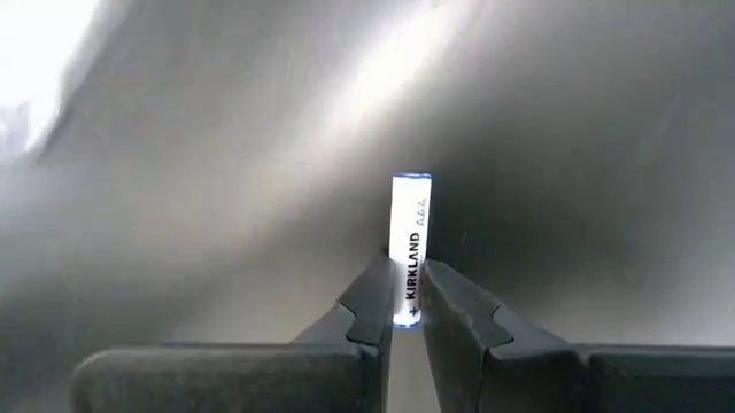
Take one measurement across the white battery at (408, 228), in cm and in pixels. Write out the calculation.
Real span ~ 4.1 cm
Endpoints: (403, 327), (412, 174)
Span in the image = sqrt((412 - 403)**2 + (327 - 174)**2) = 153 px
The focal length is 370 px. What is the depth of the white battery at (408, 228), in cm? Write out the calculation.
Depth = focal length * real span / span in the image = 370 * 4.1 / 153 = 9.9 cm
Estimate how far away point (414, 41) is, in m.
0.094
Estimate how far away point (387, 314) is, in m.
0.071
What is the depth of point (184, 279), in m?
0.119
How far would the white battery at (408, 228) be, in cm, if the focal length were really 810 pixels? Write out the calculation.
Depth = focal length * real span / span in the image = 810 * 4.1 / 153 = 21.7 cm
